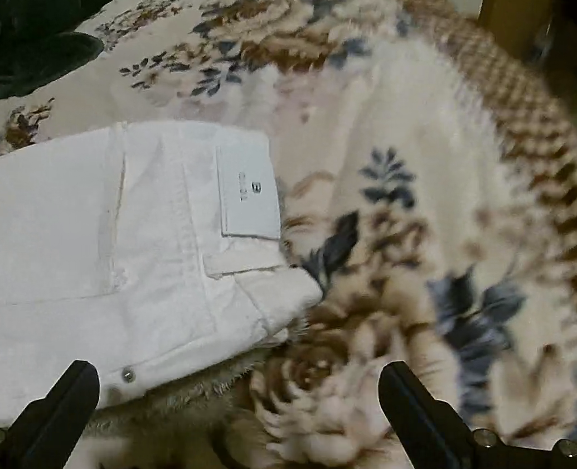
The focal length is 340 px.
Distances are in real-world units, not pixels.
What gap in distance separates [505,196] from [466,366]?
0.186m

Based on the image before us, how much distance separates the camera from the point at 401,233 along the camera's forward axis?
29.9 cm

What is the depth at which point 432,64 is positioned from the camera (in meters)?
0.437

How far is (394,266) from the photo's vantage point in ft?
0.936

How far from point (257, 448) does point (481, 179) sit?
33.6 centimetres

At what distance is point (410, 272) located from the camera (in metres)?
0.282

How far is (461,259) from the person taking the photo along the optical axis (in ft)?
0.925

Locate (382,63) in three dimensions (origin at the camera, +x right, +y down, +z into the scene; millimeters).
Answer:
(141, -243, 436)

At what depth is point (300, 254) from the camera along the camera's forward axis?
299 millimetres

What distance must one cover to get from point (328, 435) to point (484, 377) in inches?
5.38

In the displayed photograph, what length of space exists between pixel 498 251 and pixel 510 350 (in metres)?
0.091

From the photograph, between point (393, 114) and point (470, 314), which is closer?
point (470, 314)

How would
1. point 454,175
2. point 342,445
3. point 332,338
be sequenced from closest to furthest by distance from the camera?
point 342,445 < point 332,338 < point 454,175

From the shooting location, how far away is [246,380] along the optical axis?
9.72 inches

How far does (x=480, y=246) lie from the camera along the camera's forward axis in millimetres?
285

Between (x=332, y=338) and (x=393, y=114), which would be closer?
(x=332, y=338)

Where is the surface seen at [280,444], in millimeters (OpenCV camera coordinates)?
(-1, 155, 222)

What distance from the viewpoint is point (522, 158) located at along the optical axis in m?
0.344

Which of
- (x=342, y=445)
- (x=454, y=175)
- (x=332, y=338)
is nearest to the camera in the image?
(x=342, y=445)

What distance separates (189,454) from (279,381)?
93 mm

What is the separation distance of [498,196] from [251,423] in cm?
32.3

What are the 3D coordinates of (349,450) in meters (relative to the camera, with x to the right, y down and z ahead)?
(0.051, 0.157, 0.216)

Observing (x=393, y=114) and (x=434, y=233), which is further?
(x=393, y=114)
